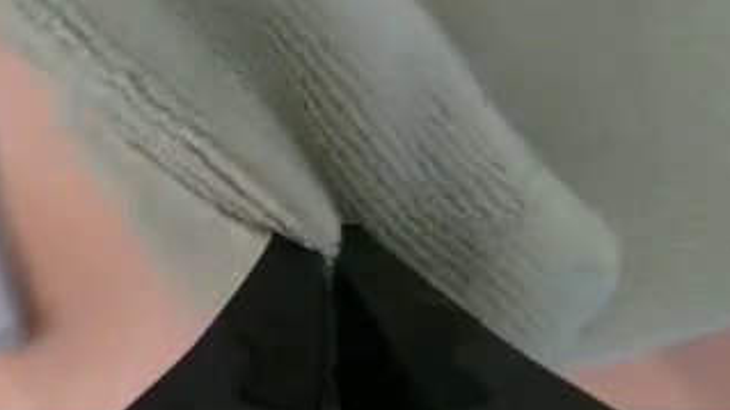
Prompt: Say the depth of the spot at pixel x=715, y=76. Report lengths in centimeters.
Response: 13.4

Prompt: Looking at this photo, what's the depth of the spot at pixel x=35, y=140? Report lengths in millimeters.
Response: 168

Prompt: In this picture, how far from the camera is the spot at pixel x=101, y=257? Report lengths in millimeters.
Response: 173

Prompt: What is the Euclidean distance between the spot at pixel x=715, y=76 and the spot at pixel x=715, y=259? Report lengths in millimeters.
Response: 33

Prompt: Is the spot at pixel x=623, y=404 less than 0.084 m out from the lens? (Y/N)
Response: N

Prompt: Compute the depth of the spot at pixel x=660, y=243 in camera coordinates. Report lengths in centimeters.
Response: 14.2

